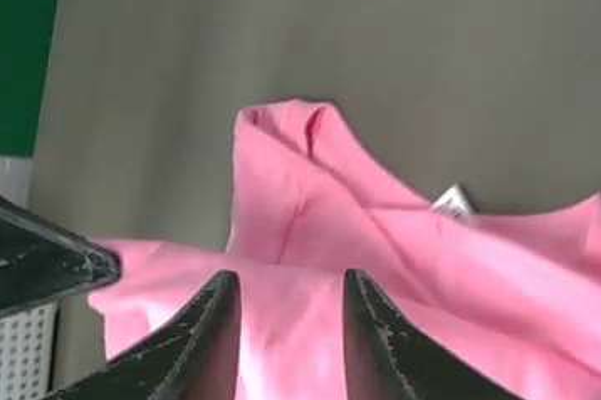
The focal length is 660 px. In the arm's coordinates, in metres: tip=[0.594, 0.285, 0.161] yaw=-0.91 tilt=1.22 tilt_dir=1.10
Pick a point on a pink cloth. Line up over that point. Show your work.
Pink cloth: pixel (566, 305)
Where the gripper would land: (536, 285)
Offset right in the image: about 0.011 m
Offset up in the image: about -0.006 m
Image right, in the arm's axes = (cos(yaw), sin(yaw)) = (cos(-0.91), sin(-0.91)) = (0.614, -0.790)
Image up, in the arm's axes = (-sin(yaw), cos(yaw)) = (0.790, 0.614)
Move = offset right * image right + offset up * image up = 0.011 * (0.614, -0.790) + (-0.006) * (0.790, 0.614) = (0.002, -0.012) m
Goal = tip + move = (0.594, 0.285) + (0.002, -0.012) = (0.596, 0.273) m
Length of the move = sqrt(0.002^2 + (-0.012)^2) = 0.012 m
Lined up already (within 0.02 m)? 0.012 < 0.02, so yes
